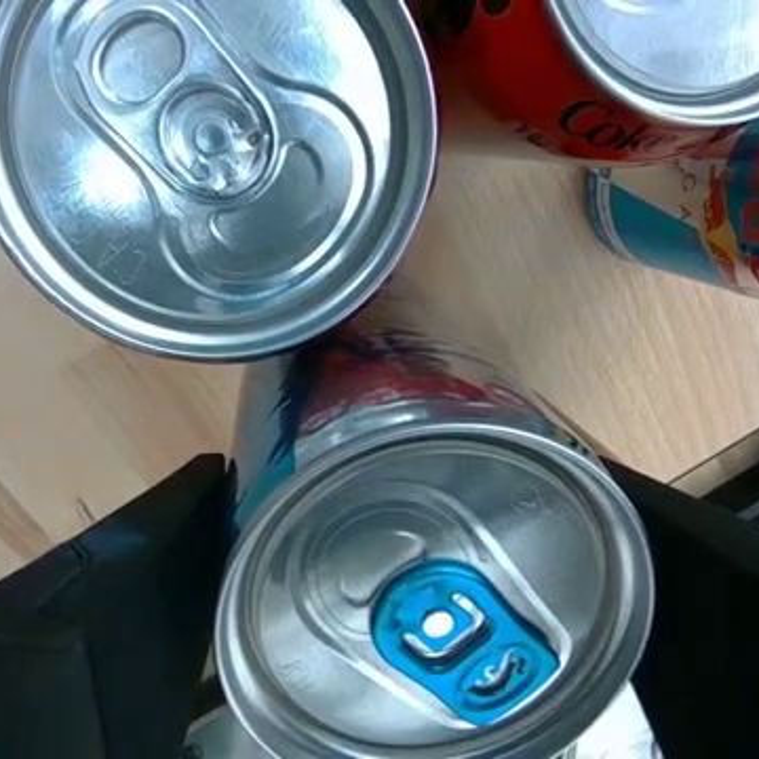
Euclidean distance to the blue-tabbed can near (426,601) from fingertips: 3.2 centimetres.
